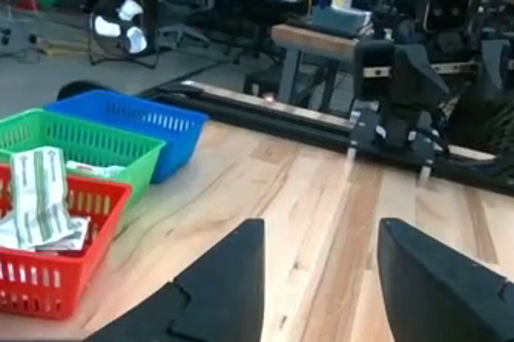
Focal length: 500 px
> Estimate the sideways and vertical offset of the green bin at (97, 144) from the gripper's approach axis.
Left: 7.8 inches, down: 4.2 inches
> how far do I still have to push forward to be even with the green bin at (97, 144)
About 15.3 inches
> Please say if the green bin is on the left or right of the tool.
Left
